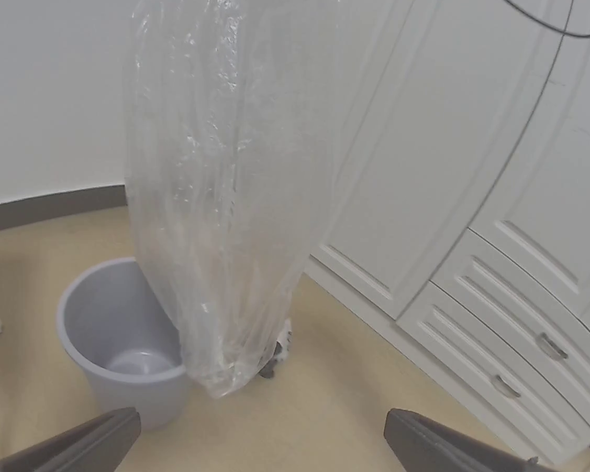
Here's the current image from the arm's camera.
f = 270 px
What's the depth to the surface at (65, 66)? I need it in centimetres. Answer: Close to 54.7 cm.
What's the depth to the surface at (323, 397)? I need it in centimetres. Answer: Close to 57.9 cm.
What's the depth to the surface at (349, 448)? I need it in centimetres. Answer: Close to 48.2 cm.
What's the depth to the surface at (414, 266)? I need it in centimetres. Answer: Close to 76.8 cm.
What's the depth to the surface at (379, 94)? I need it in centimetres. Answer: Close to 74.6 cm.
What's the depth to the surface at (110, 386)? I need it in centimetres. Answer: Close to 24.9 cm.
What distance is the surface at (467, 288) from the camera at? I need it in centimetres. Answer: About 68.4 cm from the camera.
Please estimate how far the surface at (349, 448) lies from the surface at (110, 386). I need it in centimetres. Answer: Roughly 50.9 cm.
